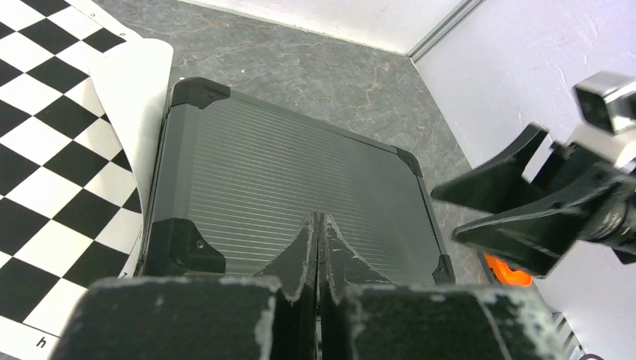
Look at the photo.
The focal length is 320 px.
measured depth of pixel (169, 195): 24.4 cm
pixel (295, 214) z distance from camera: 30.2 cm
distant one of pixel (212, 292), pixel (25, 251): Pixel (25, 251)
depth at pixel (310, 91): 55.9 cm
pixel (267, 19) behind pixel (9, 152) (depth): 30.3 cm
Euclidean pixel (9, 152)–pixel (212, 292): 36.2 cm
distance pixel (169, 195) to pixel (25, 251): 13.1 cm
